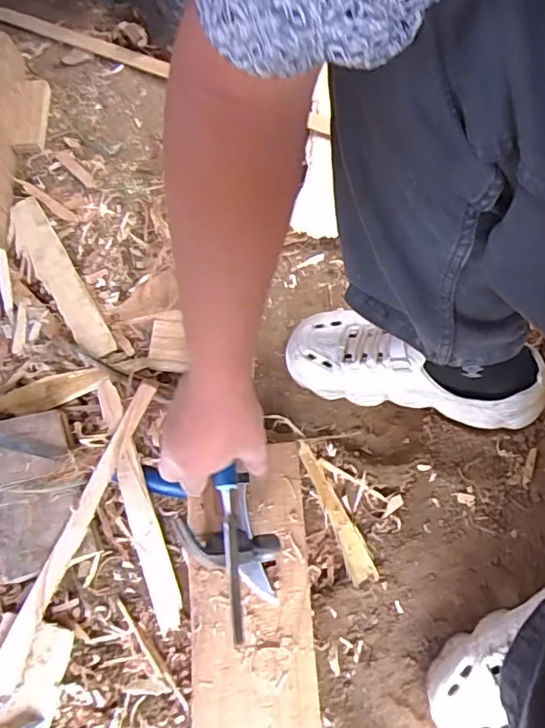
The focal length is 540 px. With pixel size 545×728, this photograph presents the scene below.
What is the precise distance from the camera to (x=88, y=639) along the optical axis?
578mm

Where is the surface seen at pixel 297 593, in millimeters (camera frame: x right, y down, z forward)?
(25, 224, 530)

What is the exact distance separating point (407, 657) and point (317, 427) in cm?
25.6

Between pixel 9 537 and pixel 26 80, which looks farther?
pixel 26 80

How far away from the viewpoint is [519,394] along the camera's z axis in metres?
0.546

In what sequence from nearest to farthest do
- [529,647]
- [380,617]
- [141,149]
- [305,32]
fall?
[305,32], [529,647], [380,617], [141,149]

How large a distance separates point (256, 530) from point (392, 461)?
0.172 meters

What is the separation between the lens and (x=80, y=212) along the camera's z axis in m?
0.755

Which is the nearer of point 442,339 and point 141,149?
point 442,339

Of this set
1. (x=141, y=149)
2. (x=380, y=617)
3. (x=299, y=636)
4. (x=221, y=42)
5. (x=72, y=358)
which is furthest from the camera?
(x=141, y=149)

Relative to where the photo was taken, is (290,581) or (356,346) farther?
(356,346)

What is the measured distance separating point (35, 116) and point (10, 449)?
529mm

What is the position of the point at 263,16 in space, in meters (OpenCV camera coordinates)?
(-0.004, -0.145, 0.222)

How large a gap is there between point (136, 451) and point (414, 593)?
1.105 feet

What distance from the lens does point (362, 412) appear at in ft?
2.087

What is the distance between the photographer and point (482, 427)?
1.991 feet

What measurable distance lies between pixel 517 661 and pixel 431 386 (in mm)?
255

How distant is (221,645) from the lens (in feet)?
1.701

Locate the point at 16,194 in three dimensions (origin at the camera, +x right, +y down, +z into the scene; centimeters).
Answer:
(-36.8, -24.3, 77.5)

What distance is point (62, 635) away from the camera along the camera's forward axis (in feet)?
1.832

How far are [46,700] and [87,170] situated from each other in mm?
659

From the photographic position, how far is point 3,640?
55.3cm

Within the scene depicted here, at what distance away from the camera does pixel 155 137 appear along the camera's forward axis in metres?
0.792
